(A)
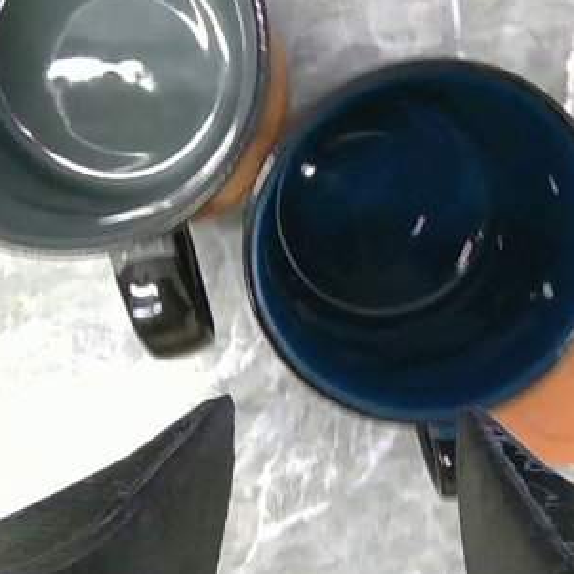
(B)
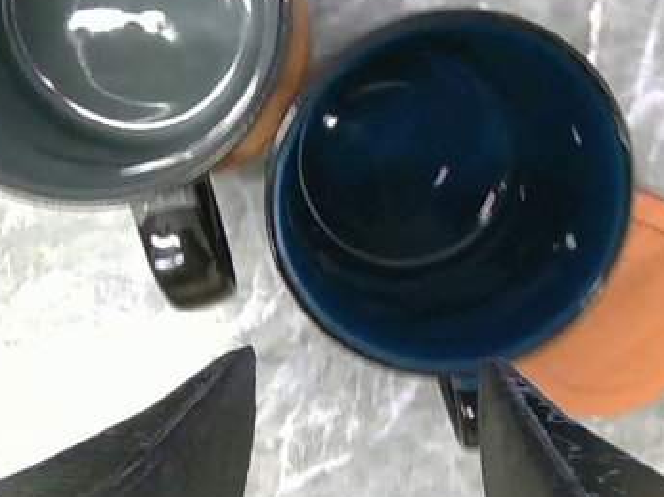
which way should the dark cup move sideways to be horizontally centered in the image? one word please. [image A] left
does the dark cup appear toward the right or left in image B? right
